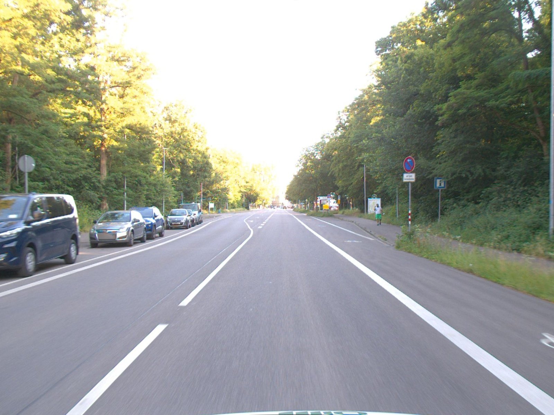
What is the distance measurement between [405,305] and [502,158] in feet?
76.6

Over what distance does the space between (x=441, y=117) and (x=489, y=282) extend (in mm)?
18038

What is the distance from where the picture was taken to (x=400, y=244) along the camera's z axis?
871 inches

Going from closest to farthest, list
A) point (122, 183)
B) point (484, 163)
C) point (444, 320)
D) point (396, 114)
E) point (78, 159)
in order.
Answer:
point (444, 320) → point (484, 163) → point (396, 114) → point (78, 159) → point (122, 183)

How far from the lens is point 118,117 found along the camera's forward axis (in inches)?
1792

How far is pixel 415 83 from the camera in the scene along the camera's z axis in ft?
116

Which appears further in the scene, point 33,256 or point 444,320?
point 33,256

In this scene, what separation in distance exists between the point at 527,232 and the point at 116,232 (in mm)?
15948

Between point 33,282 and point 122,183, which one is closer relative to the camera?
point 33,282

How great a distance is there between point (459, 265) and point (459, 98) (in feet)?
45.5

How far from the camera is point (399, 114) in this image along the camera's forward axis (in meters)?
37.1

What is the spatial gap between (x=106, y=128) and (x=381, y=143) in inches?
884

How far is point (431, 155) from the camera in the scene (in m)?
33.5

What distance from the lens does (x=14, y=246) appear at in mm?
12850

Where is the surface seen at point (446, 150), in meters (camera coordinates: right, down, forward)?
(8.87, -2.85, 29.00)

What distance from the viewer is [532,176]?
83.7ft

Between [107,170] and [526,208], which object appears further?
[107,170]

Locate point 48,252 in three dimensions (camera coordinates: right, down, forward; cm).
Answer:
(-579, 108, 1435)

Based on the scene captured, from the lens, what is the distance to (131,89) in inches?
1781

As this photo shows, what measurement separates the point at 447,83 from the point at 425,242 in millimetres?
16051

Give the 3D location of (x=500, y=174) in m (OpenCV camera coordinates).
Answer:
(10.84, -1.52, 26.81)

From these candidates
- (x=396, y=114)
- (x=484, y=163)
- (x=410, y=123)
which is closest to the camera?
(x=484, y=163)

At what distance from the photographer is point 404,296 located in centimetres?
992
